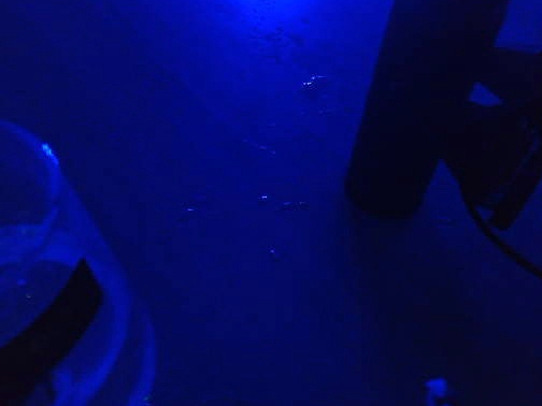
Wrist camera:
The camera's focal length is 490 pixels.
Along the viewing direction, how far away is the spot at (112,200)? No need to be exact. The depth of the spot at (112,200) is 39 centimetres.
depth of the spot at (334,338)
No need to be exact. The spot at (334,338) lies at roughly 32 centimetres from the camera.
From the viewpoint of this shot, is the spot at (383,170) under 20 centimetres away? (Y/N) N.
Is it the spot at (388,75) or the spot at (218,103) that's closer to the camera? Of the spot at (388,75) and the spot at (218,103), nearest the camera position is the spot at (388,75).
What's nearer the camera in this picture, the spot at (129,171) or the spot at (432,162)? Out of the spot at (129,171) and the spot at (432,162), closest to the camera is the spot at (432,162).
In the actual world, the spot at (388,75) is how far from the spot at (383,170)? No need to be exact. The spot at (383,170) lies at a distance from the spot at (388,75) of about 7 centimetres.
